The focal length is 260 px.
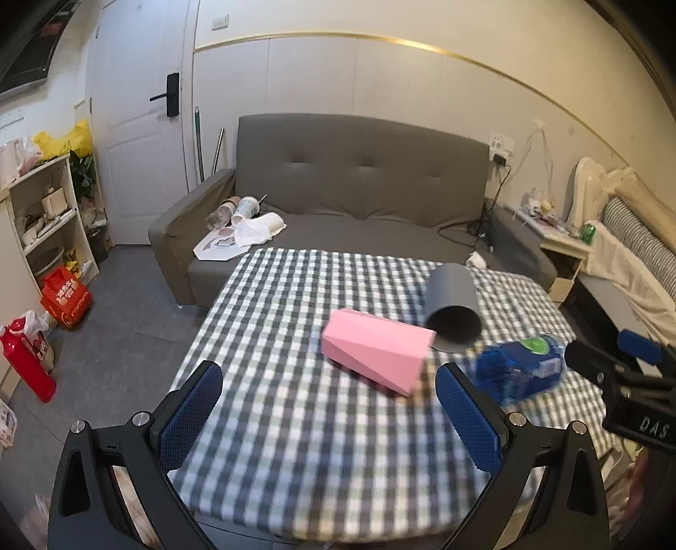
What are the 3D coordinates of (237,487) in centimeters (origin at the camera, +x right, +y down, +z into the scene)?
(-6.9, 15.2, 14.9)

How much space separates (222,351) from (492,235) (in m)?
1.133

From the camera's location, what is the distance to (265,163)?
3.313 ft

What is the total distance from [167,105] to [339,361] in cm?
145.2

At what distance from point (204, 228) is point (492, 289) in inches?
36.73

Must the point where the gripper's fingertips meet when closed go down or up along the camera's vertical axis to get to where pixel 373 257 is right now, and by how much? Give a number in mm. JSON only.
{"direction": "up", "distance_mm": 89}

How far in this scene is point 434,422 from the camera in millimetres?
205

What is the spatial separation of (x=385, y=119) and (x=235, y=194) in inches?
30.05

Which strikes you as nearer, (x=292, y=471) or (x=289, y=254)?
(x=292, y=471)

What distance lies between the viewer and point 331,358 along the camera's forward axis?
26.2 centimetres

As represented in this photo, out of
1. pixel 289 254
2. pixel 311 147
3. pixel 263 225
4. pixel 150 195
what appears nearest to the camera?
pixel 289 254

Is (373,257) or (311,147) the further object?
(311,147)

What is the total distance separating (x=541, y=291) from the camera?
1.278ft

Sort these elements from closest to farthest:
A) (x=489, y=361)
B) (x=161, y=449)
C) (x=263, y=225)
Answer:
(x=161, y=449), (x=489, y=361), (x=263, y=225)

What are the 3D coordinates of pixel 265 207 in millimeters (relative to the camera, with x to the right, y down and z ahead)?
(-267, -353, 1070)

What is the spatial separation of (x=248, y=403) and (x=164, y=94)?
147.5cm

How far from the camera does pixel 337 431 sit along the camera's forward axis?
19.8 cm

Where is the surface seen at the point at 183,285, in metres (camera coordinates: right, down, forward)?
(-0.498, -0.013, 0.803)

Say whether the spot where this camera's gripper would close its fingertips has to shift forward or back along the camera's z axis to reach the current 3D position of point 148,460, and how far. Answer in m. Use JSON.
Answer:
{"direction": "back", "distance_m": 0.085}

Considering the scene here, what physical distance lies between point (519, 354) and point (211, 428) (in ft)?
0.945

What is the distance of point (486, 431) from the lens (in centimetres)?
6.2

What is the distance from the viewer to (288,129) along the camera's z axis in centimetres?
93.7

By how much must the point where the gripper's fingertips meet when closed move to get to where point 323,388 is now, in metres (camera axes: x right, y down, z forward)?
(-0.004, 0.058, 0.103)

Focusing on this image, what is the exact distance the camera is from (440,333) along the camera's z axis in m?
0.296

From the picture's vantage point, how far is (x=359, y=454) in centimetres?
18.1

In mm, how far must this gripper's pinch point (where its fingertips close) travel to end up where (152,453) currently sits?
95

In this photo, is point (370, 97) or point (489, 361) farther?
point (370, 97)
